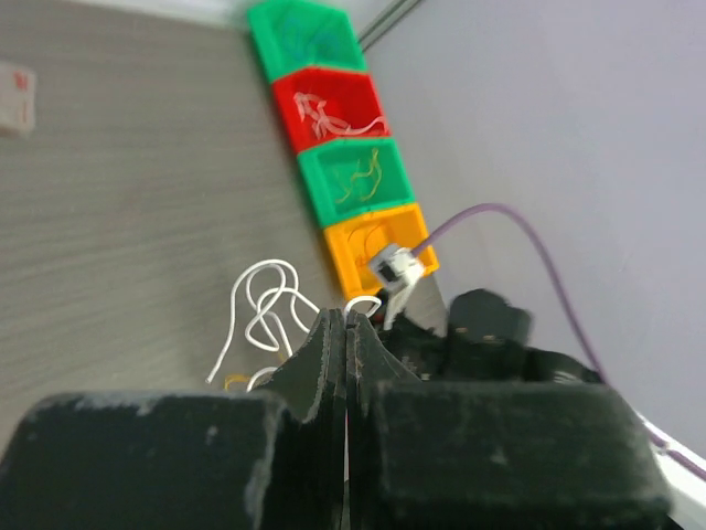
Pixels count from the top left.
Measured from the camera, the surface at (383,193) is 76.9 cm away.
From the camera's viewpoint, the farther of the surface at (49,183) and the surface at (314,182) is the surface at (314,182).
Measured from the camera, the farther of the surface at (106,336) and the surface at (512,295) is the surface at (512,295).
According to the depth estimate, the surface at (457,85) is 80.1 cm from the camera.
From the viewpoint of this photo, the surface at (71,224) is 45.8 cm away.
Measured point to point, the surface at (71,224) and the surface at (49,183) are 4.8 cm apart.
